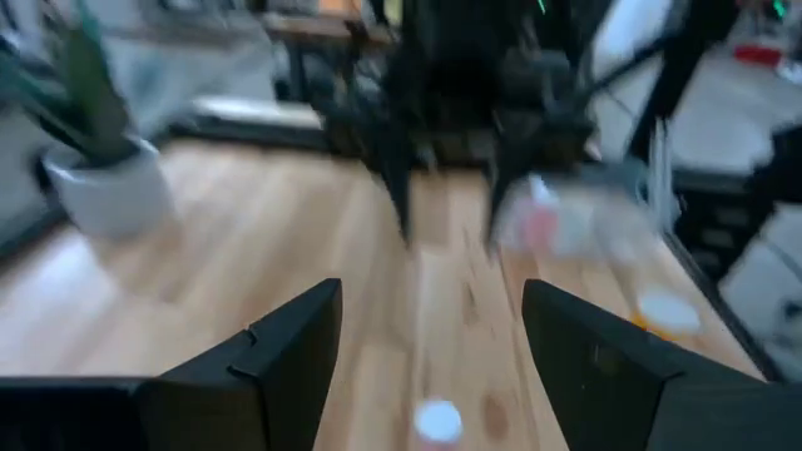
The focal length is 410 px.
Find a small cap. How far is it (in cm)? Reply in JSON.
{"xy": [439, 421], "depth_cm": 31.4}
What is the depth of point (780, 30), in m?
4.761
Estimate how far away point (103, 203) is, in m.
0.429
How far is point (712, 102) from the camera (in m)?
3.961
